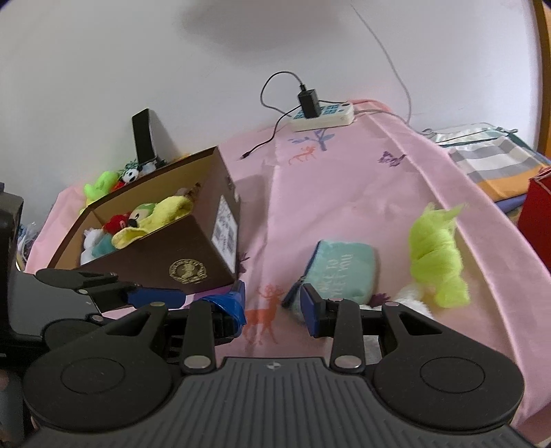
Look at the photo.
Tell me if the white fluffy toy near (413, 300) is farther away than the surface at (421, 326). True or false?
true
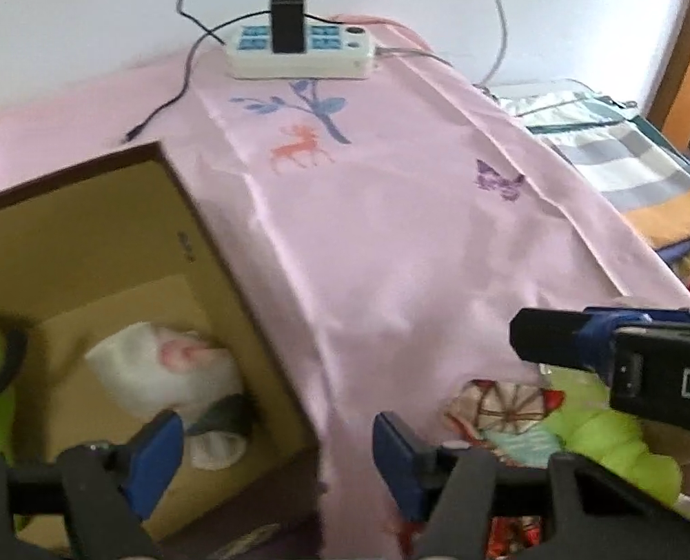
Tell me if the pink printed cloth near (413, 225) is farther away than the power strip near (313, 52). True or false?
false
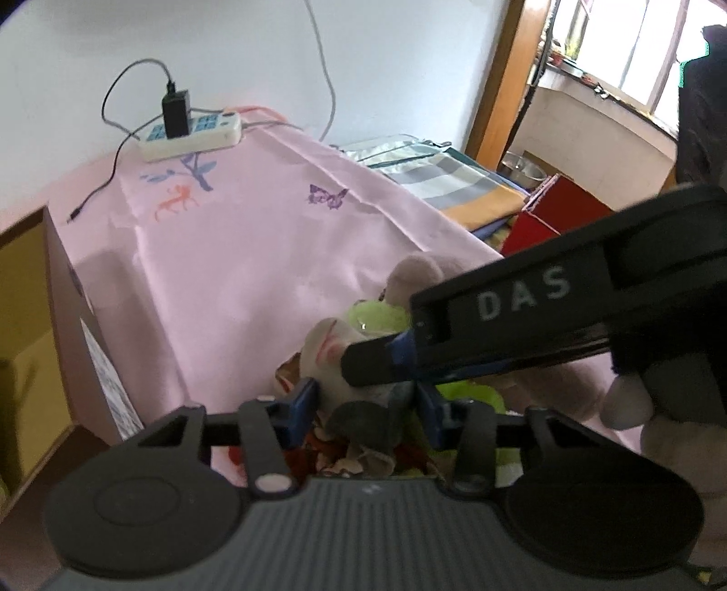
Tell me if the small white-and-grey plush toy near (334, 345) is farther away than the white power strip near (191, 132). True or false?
false
